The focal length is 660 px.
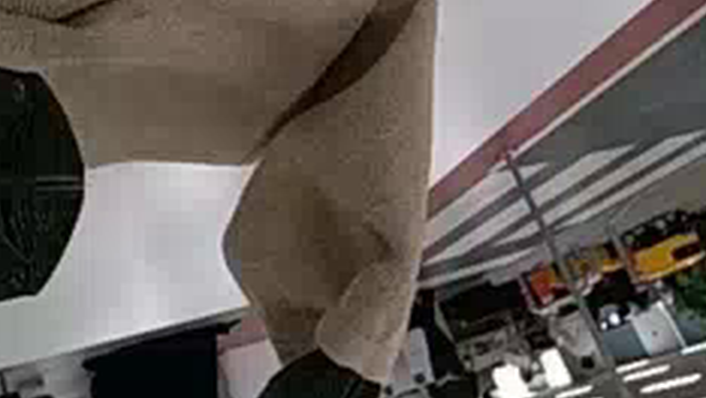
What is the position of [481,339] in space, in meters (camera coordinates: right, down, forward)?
(1.630, 1.808, 8.626)

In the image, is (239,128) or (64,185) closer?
(64,185)

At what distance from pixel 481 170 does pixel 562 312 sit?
195.87 inches

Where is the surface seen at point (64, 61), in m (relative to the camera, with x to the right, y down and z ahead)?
(-0.128, -0.061, 0.278)

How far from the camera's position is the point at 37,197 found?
16.9 cm

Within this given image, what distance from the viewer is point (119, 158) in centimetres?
37.3

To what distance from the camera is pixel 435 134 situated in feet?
2.027

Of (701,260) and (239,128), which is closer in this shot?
(239,128)

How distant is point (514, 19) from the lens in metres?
0.461

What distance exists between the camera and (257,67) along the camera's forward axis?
1.086ft

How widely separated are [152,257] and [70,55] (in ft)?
1.278

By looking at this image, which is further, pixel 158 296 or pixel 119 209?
pixel 158 296

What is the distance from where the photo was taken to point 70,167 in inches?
7.25

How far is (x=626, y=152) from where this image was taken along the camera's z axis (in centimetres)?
495.5

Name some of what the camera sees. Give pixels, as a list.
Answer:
- towel (327, 188)

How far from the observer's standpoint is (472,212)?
479.7 cm

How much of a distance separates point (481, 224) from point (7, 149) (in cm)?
524.5

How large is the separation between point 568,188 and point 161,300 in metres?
4.901
